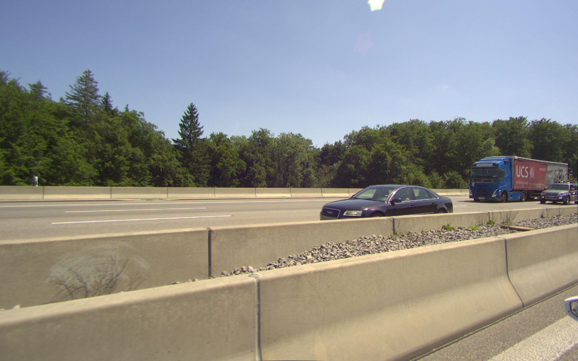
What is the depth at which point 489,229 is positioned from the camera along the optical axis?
6248 mm

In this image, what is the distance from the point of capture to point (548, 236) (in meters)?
4.63

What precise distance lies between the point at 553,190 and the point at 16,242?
35680 mm

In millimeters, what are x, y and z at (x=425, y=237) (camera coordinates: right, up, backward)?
(2381, -929, -5244)

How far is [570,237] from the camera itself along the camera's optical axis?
5.14m

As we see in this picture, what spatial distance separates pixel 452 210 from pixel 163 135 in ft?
180

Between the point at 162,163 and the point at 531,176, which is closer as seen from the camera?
the point at 531,176

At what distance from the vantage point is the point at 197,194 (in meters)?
22.7

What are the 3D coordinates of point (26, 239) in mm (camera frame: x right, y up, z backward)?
(-5975, -1223, -6693)

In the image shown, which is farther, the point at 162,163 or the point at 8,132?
the point at 162,163

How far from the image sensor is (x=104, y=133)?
4700 centimetres

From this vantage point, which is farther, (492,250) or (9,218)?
(9,218)

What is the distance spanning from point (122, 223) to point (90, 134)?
54.3 meters

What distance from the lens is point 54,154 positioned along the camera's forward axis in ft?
134

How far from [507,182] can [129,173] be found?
57590 mm

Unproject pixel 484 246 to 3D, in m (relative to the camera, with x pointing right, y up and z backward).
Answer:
(2.33, -0.73, -3.56)

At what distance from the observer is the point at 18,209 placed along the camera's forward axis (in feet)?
40.0

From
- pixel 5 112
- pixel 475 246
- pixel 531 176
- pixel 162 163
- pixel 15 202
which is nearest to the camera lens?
pixel 475 246

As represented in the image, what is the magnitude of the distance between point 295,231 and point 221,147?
240 ft

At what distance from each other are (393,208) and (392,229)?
370 cm

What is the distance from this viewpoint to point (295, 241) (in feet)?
14.9

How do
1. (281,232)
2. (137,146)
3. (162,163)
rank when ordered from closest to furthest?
(281,232)
(137,146)
(162,163)

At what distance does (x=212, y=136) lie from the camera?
256ft
